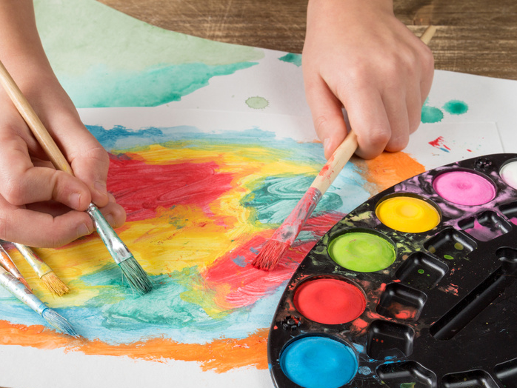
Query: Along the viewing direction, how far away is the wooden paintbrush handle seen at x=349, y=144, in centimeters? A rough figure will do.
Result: about 39 centimeters
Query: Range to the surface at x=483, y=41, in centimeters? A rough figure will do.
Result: about 50 centimeters
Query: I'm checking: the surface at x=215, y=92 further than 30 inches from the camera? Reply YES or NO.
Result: NO
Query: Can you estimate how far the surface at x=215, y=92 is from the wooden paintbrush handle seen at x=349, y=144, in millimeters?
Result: about 95 millimeters
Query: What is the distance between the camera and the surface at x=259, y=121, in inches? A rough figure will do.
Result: about 17 inches
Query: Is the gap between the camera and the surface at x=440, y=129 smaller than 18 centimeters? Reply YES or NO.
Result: NO
